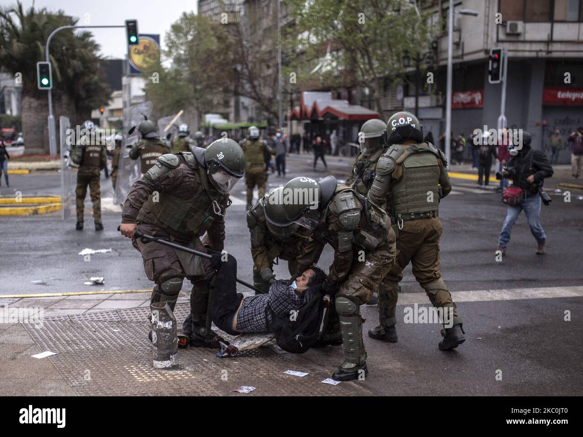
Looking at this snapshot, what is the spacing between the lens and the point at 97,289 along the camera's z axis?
698 cm

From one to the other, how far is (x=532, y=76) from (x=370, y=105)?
14811mm

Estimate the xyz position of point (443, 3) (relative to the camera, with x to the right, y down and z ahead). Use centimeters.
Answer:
(757, -1069, 2965)

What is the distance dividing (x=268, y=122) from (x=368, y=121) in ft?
148

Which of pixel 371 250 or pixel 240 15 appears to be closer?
pixel 371 250

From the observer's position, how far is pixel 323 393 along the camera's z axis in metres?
4.10

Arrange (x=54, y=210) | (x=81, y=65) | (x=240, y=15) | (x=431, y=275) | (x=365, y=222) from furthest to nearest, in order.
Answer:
1. (x=240, y=15)
2. (x=81, y=65)
3. (x=54, y=210)
4. (x=431, y=275)
5. (x=365, y=222)

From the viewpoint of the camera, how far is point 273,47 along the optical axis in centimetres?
5210

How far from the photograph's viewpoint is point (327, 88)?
156 feet

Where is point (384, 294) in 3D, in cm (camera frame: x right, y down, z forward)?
(81, 67, 523)

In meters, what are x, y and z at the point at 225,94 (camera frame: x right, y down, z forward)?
(-6.42, -12.10, 58.21)

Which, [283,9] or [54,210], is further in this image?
[283,9]

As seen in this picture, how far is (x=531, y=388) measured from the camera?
4.18 m

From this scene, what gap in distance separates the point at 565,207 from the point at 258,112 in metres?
53.0

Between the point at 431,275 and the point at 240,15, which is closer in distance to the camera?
the point at 431,275

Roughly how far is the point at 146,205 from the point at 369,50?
24334 mm

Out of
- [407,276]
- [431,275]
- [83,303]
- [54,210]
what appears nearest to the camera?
[431,275]

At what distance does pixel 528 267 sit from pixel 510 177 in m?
1.48

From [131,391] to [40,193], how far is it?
48.7ft

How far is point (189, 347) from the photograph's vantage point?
504 centimetres

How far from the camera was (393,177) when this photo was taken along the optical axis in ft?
17.0

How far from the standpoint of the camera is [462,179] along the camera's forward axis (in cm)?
2196

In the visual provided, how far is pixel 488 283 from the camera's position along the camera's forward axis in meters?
7.21
